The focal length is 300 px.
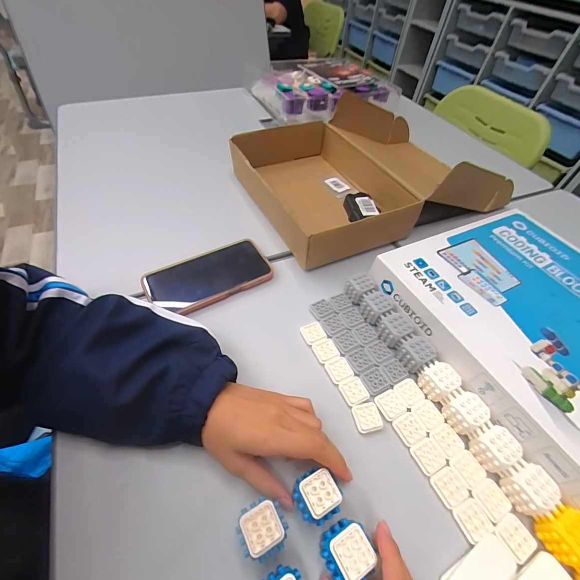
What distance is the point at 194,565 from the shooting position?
24.2 cm

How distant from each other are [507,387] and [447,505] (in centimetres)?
12.6

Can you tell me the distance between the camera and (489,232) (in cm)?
45.6

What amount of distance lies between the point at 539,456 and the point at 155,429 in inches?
13.95

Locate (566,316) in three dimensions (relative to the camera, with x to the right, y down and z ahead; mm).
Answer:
(335, 32, 364)

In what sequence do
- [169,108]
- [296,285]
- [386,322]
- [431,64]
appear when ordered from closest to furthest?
1. [386,322]
2. [296,285]
3. [169,108]
4. [431,64]

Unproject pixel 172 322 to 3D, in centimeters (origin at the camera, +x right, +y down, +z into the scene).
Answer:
(-13.1, 3.6, 33.6)

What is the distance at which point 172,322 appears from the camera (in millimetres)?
335

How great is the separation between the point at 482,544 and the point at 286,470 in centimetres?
17.5

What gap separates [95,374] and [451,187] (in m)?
0.522

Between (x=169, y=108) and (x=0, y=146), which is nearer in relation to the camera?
(x=169, y=108)

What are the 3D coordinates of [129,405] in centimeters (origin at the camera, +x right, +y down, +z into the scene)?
(-14.4, 10.3, 27.0)

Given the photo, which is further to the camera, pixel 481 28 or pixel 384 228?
pixel 481 28

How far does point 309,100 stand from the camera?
713 mm

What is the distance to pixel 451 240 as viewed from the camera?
43.6cm

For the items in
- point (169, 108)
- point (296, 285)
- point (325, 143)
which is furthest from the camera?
point (169, 108)

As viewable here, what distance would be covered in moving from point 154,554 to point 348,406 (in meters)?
0.211

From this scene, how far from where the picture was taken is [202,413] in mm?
272

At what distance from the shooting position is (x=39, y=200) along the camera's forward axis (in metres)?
1.392

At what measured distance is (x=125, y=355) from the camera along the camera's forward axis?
0.285 m

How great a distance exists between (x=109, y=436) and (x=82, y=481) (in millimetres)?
43

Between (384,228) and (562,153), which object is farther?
(562,153)

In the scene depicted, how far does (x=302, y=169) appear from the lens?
0.628 metres
